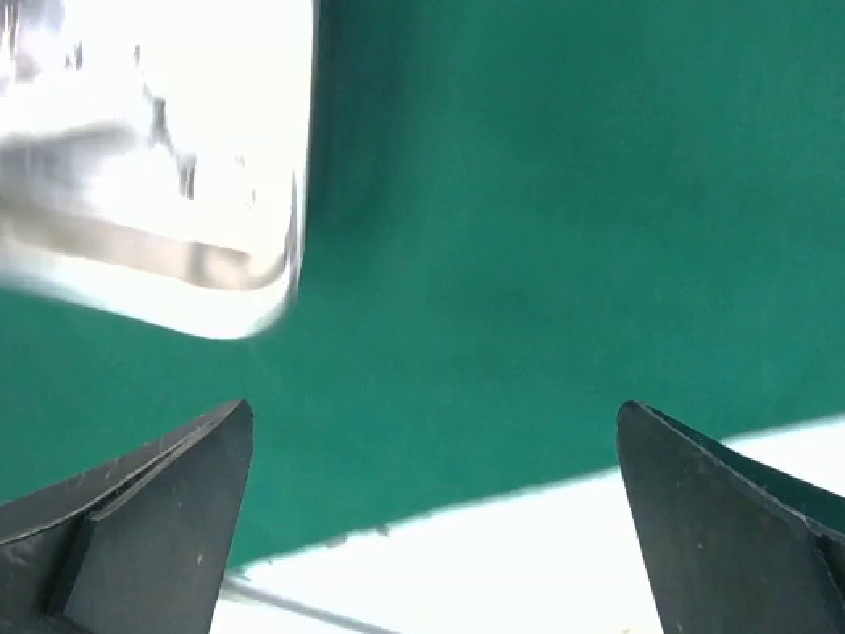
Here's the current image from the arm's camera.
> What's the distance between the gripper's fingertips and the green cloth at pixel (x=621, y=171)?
Roughly 106 mm.
